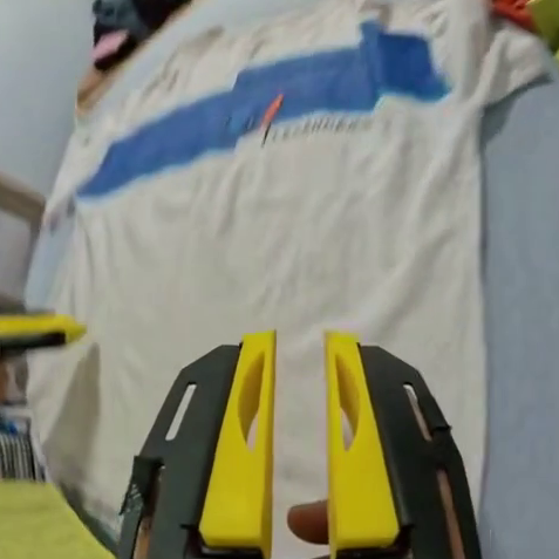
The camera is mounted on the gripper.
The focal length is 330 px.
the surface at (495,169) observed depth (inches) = 10
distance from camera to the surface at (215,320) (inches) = 13
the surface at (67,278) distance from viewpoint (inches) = 20
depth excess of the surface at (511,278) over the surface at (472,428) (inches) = 1
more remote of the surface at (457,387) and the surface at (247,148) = surface at (247,148)
